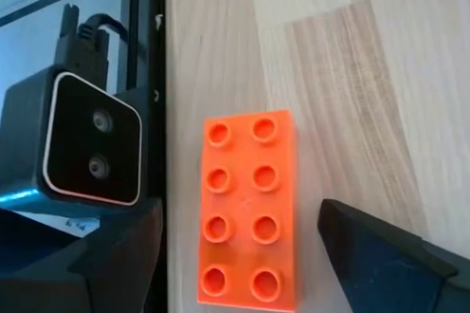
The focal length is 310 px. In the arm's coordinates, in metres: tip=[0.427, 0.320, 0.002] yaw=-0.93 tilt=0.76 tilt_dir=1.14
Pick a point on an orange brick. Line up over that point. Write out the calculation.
Orange brick: pixel (249, 150)
Going straight down, the gripper lands at: (245, 212)
Error right in the picture ≈ 0.006 m
Error up in the picture ≈ 0.019 m
Picture right, in the arm's axes = (cos(yaw), sin(yaw)) = (cos(-0.93), sin(-0.93)) = (0.598, -0.802)
Picture up, in the arm's axes = (-sin(yaw), cos(yaw)) = (0.802, 0.598)
Move = error right × picture right + error up × picture up = 0.006 × (0.598, -0.802) + 0.019 × (0.802, 0.598) = (0.019, 0.007) m
Goal = tip + move = (0.427, 0.320) + (0.019, 0.007) = (0.446, 0.327) m
Distance to move = √(0.019² + 0.007²) = 0.02025 m
Lined up before the move (within 0.02 m)? 0.02025 ≥ 0.02, so no
